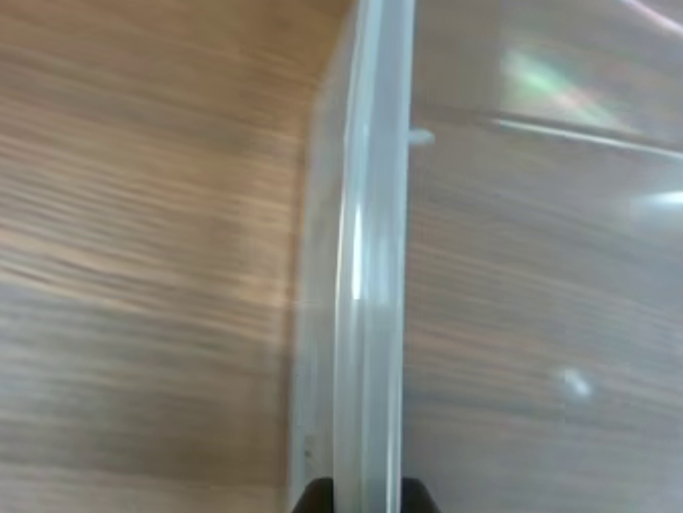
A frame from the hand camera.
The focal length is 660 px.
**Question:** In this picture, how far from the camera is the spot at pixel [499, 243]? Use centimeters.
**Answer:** 20.2 centimeters

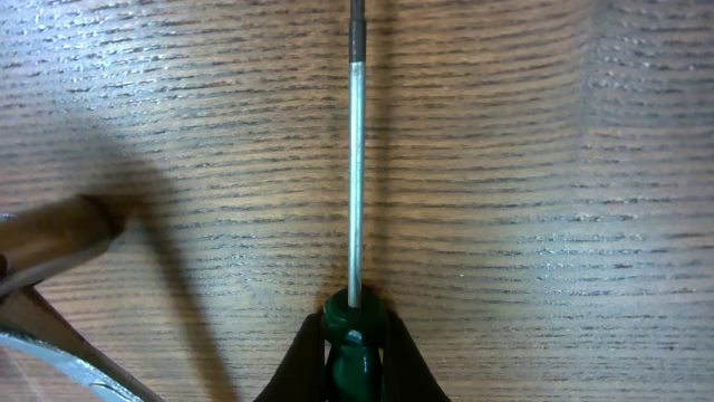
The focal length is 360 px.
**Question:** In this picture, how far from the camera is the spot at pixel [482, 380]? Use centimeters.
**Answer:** 10.3 centimeters

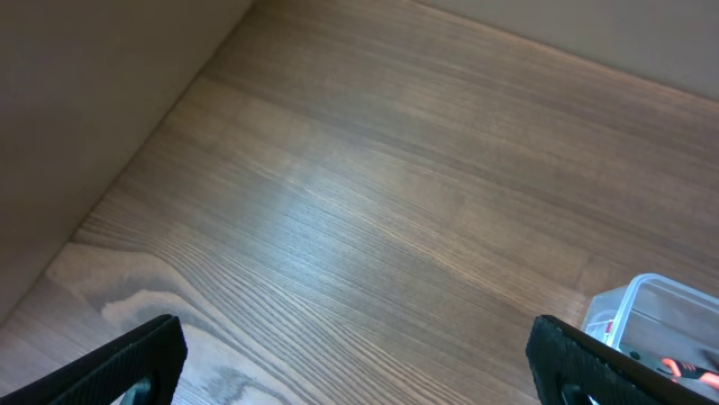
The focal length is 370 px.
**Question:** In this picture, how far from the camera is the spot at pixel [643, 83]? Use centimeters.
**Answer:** 51.4 centimeters

